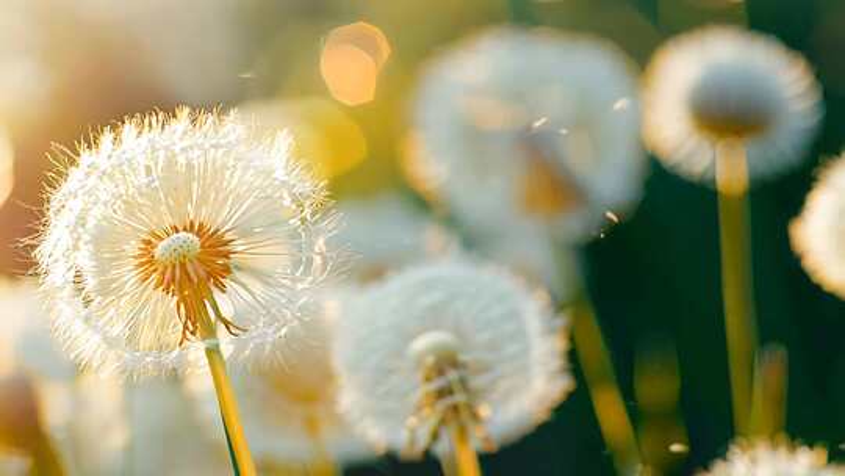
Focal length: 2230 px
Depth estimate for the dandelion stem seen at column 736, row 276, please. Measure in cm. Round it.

47 centimeters.

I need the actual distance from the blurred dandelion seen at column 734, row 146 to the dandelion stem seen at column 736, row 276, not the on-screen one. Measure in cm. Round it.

7 centimeters.

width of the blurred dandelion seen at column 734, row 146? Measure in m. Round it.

0.04 meters.

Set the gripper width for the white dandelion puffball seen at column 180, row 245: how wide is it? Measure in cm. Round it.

5 centimeters.

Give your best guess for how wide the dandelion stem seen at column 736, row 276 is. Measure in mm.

5 millimeters.

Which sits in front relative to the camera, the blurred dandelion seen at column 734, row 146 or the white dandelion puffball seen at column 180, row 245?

The white dandelion puffball.

